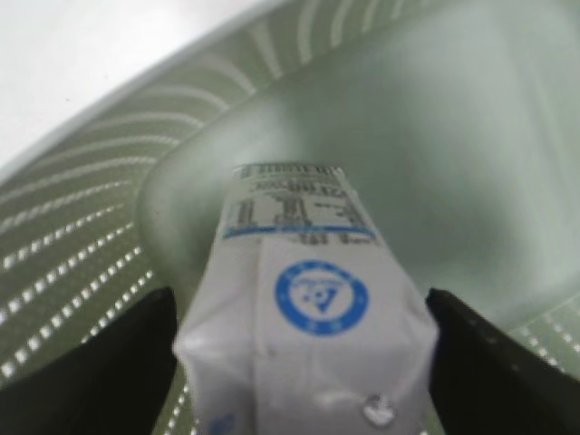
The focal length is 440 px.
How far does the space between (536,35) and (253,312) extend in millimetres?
145

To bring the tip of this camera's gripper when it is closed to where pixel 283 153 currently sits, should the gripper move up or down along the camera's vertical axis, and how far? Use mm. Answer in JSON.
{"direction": "up", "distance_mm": 51}

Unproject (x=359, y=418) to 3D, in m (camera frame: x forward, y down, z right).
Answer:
(0.071, 0.034, 0.010)

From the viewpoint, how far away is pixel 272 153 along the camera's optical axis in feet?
0.533

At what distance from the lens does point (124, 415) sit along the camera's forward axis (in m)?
0.089

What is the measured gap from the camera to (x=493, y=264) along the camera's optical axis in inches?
7.13

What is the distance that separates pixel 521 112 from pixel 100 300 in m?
0.159

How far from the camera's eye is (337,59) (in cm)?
15.3

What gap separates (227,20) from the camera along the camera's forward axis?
5.91 inches

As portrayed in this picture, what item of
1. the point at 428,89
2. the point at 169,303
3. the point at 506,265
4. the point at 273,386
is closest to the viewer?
the point at 273,386

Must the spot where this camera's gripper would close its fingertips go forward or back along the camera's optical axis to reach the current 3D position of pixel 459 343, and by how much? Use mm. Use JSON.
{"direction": "back", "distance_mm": 22}

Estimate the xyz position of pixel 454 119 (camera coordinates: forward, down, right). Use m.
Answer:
(0.163, -0.031, 0.059)

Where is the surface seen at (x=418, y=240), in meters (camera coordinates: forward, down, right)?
(0.176, 0.014, 0.050)

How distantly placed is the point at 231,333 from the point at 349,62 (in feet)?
0.369

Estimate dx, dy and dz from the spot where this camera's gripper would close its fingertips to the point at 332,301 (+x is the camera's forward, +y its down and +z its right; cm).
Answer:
(-4.4, -1.6, 0.5)

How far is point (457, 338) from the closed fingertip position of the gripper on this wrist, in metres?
0.040

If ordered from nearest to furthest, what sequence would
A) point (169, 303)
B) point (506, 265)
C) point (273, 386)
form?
point (273, 386)
point (169, 303)
point (506, 265)

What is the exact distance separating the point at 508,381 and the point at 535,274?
4.83 inches

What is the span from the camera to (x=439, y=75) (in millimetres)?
158

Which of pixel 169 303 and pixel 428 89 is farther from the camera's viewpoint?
pixel 428 89

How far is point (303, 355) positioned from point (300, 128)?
104mm

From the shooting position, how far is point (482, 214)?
175 mm

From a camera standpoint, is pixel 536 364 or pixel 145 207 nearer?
pixel 536 364

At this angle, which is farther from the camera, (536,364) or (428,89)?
(428,89)

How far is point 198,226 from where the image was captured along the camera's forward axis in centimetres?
17.0

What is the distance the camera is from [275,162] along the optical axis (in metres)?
0.162

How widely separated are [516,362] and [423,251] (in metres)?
0.096
